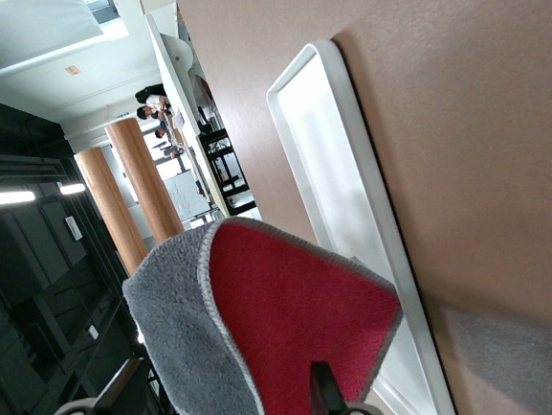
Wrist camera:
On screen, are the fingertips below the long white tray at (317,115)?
yes
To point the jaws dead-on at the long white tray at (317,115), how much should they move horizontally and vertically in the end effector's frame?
right by 0.045 metres and up by 0.122 metres
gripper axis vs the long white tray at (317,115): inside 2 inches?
no
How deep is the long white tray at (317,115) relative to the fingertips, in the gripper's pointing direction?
0.042 metres
